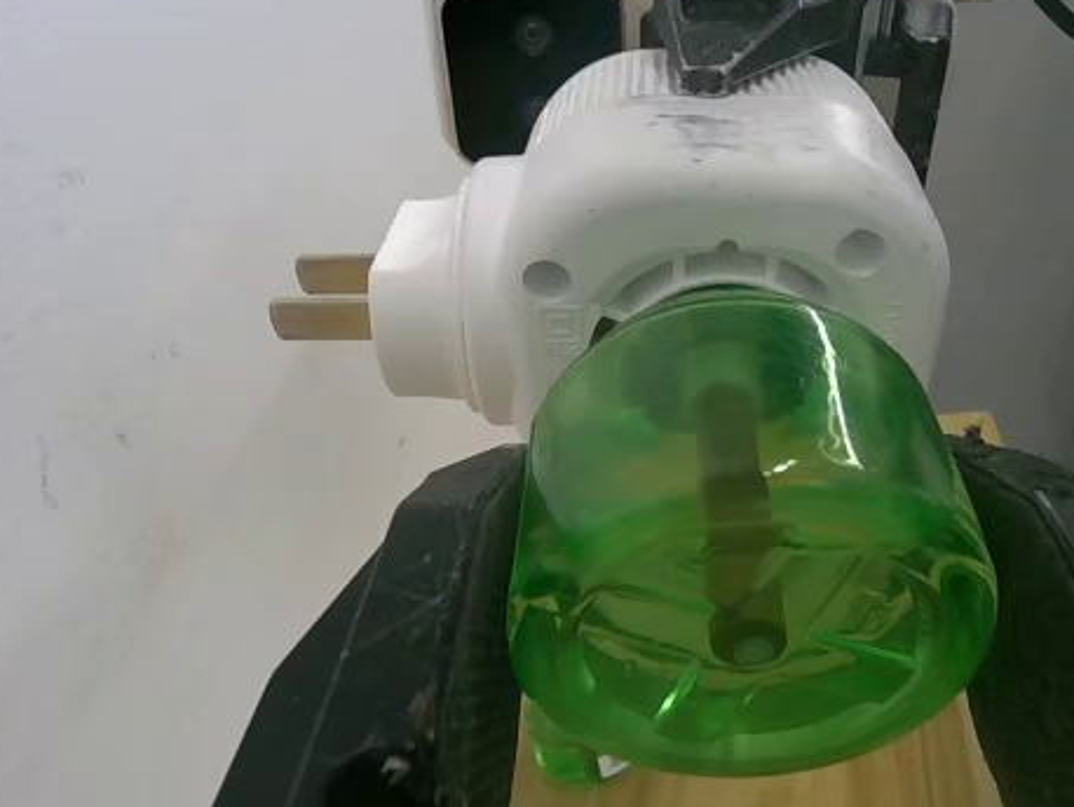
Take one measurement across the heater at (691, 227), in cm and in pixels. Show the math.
True size ≈ 6.7 cm
Edge pixels: (367, 273), (924, 195)
Apparent size = √((924 − 367)² + (273 − 195)²) = 562 px
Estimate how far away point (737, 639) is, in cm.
7.8
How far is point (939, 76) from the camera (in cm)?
17.4
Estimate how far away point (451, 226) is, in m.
0.117
